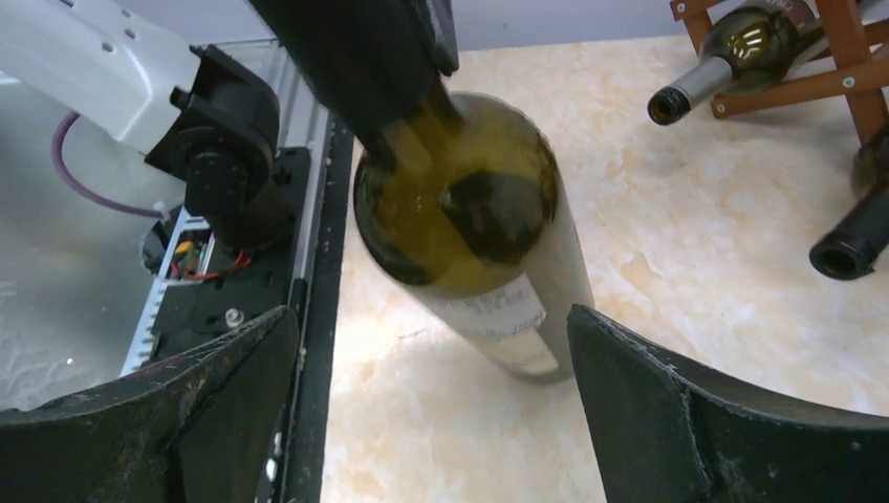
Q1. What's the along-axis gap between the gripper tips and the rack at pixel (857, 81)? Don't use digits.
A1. ten inches

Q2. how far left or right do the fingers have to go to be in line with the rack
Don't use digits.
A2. thirteen inches right

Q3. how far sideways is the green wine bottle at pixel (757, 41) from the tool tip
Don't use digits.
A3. ten inches right

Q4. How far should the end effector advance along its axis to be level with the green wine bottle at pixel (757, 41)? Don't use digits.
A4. eleven inches

